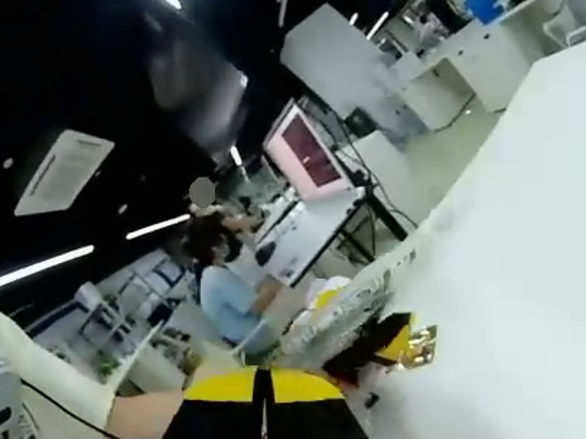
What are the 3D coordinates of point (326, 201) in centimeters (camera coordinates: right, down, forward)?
(8.9, -4.8, 80.1)

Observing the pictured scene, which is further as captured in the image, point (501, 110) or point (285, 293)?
point (501, 110)

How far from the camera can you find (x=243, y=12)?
308.5 centimetres

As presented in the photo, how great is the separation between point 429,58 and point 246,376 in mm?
3705

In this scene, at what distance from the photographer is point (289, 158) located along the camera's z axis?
2.734 feet

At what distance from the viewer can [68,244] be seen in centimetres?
372.8

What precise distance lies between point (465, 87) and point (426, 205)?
2.073 meters

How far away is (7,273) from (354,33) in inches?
229.22

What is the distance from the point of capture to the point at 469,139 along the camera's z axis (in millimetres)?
2437

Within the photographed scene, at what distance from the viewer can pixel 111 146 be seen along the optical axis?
2.679 metres

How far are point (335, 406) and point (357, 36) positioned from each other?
4.928 meters

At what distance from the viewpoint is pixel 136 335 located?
4.553m

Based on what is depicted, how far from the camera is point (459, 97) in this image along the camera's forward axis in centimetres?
306.1

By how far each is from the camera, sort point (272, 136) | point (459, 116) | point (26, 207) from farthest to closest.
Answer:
point (459, 116) > point (26, 207) > point (272, 136)

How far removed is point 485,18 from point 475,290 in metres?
2.482

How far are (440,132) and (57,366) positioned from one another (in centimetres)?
381.5

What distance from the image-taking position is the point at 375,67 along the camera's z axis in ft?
11.078

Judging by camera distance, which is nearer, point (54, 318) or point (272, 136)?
point (272, 136)

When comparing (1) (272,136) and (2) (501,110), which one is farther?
(2) (501,110)

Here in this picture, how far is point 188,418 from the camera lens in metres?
0.071

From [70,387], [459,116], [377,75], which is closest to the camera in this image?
[70,387]

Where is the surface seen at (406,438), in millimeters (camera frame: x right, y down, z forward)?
(129, 232, 252)

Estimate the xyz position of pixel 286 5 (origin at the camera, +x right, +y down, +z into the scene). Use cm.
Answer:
(-1.7, -302.3, 354.2)
